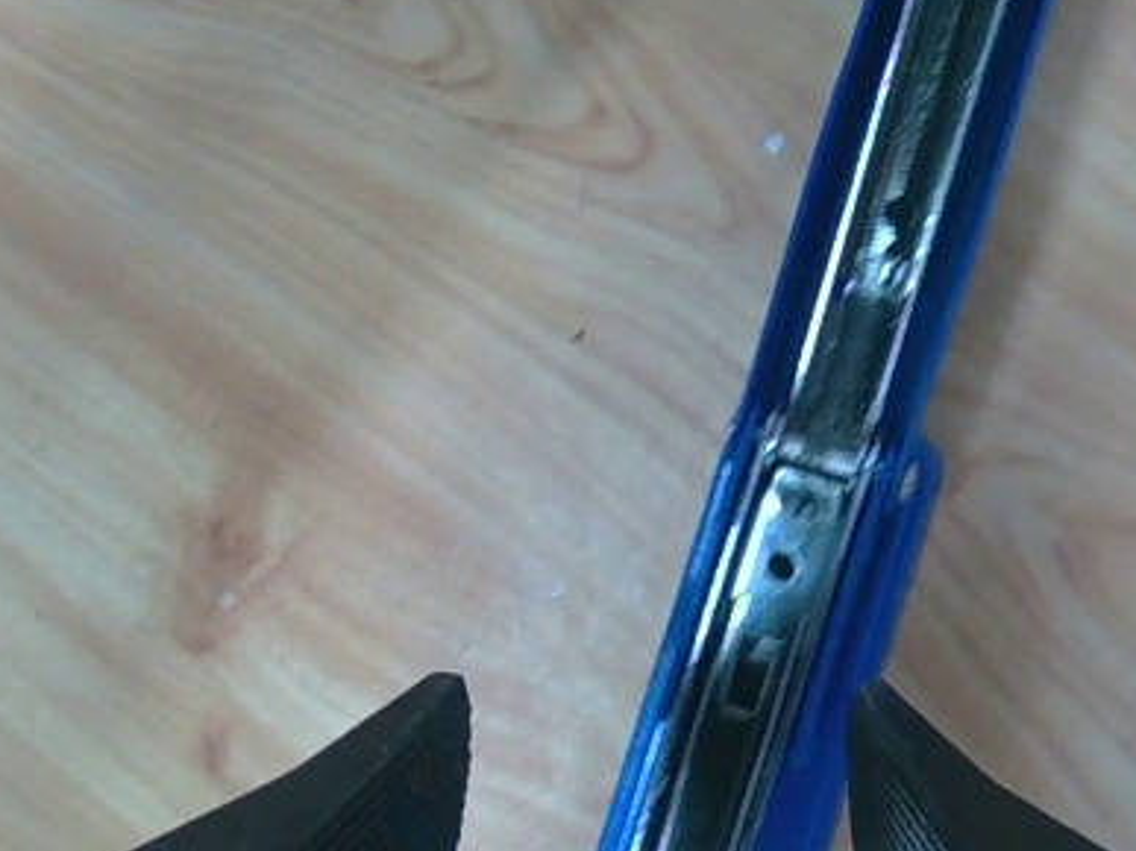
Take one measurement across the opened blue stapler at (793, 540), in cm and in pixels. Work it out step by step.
True size ≈ 3.0 cm
Endpoints: (703, 513), (908, 574)
Size in the image = √((908 - 703)² + (574 - 513)²) = 214 px
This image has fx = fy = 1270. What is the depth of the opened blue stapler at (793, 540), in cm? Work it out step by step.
Distance = focal length · true size / size in the image = 1270 · 3.0 / 214 = 17.8 cm
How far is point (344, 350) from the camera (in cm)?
21.0
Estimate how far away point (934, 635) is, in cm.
19.3
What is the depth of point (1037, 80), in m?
0.18
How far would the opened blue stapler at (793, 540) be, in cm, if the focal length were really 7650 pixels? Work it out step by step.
Distance = focal length · true size / size in the image = 7650 · 3.0 / 214 = 107.2 cm
